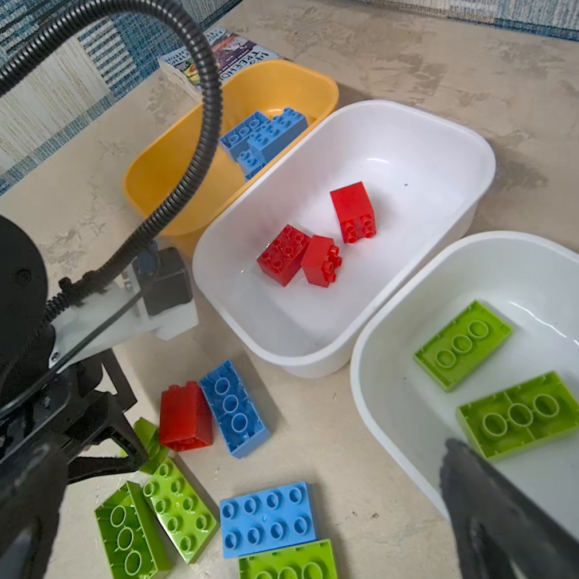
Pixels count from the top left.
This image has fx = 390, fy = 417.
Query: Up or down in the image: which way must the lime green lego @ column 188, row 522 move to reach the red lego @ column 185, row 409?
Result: Up
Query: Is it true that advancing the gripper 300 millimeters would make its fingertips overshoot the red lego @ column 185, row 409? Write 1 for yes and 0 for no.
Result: 1
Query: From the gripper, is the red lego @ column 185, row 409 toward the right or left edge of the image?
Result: Left
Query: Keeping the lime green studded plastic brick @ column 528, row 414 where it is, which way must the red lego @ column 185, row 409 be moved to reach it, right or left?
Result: Right
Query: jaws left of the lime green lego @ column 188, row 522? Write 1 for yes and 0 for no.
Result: 0
